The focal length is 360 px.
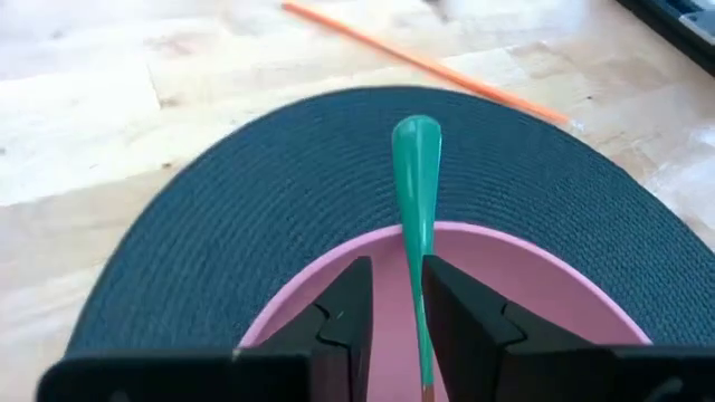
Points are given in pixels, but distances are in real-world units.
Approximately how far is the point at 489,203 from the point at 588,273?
0.074 meters

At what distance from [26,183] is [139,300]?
0.314 ft

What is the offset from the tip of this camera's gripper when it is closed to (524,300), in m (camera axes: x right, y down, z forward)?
(0.056, 0.020, 0.036)

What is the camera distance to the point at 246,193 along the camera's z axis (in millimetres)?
211

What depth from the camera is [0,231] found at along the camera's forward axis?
6.99 inches

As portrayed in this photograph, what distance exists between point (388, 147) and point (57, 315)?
0.658ft

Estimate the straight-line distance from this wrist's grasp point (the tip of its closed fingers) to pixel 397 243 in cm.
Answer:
2.4

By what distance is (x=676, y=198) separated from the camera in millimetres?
280

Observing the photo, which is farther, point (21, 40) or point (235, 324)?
point (21, 40)

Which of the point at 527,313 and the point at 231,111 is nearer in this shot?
the point at 527,313

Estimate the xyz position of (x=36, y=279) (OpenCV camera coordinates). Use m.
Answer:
(-0.154, 0.036, 0.170)

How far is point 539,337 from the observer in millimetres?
60

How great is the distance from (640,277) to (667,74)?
269 mm

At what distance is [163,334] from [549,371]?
0.559 feet

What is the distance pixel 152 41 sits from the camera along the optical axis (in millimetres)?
263

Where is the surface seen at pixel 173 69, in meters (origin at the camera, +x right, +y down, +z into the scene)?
(-0.131, -0.095, 0.252)

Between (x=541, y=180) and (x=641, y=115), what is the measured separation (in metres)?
0.158

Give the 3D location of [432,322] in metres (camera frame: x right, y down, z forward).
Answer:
(0.019, 0.031, 0.095)

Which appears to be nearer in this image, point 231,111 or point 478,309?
point 478,309

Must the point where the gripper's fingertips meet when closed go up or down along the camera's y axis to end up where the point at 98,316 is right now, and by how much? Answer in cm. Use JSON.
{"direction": "down", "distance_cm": 3.2}

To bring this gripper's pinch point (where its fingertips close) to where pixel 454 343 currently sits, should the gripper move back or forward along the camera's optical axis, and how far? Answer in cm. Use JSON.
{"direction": "back", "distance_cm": 3.0}

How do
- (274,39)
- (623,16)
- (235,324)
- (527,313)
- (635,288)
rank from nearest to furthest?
(527,313), (235,324), (635,288), (274,39), (623,16)

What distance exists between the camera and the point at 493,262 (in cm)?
14.2

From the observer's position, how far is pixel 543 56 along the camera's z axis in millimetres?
349

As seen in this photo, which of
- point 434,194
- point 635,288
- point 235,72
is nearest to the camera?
point 434,194

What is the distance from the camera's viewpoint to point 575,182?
266 mm

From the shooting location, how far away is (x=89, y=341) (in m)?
0.159
